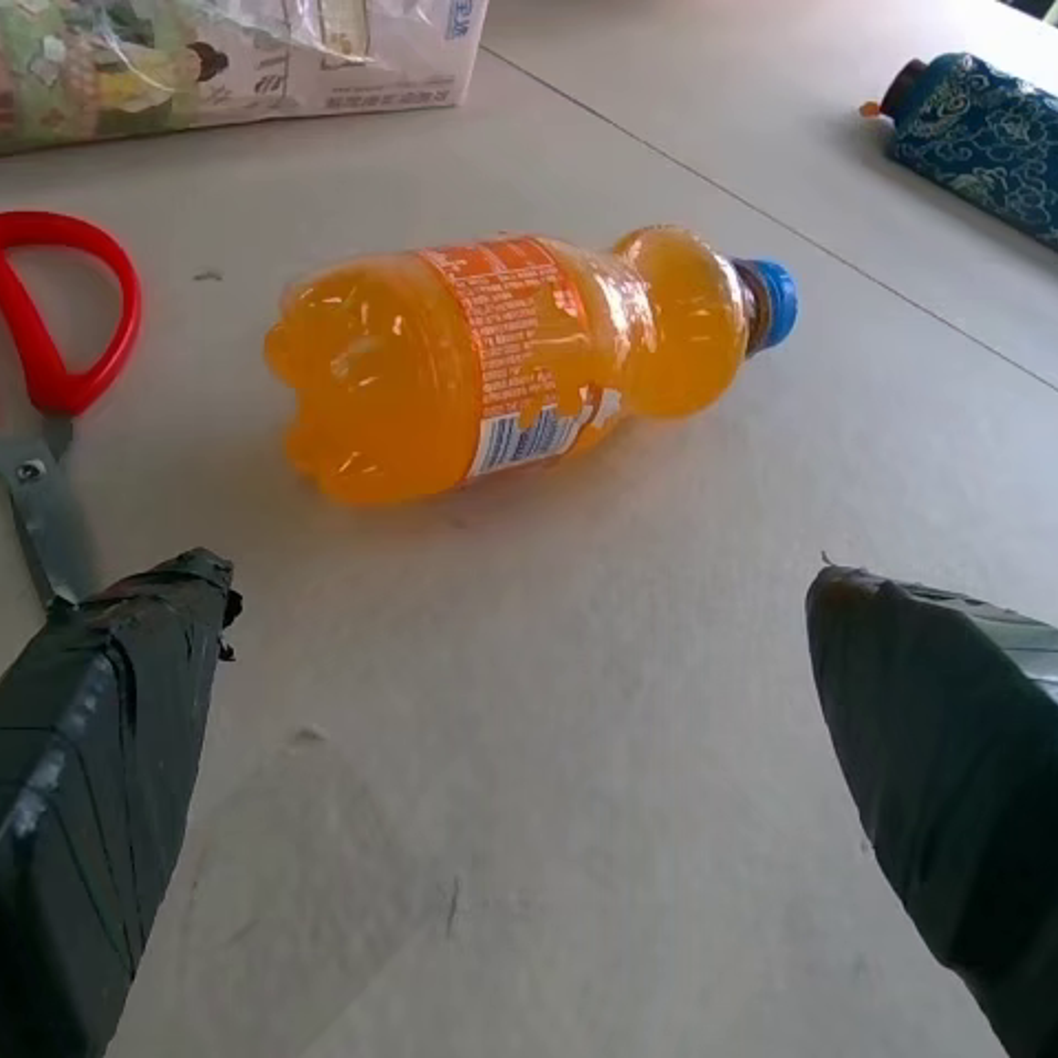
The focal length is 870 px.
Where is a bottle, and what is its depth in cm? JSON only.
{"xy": [452, 364], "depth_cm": 18.5}
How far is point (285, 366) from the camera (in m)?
0.198
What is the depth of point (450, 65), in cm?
34.3
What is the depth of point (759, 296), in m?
0.254
